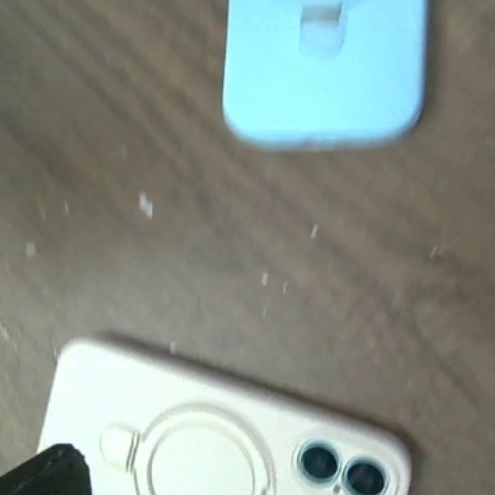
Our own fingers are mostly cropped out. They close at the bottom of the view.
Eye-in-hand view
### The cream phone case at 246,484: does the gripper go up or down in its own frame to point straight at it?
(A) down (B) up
(A) down

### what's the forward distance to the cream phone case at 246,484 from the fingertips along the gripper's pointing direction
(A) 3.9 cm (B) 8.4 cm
(B) 8.4 cm

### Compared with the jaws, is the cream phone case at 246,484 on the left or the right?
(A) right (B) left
(B) left

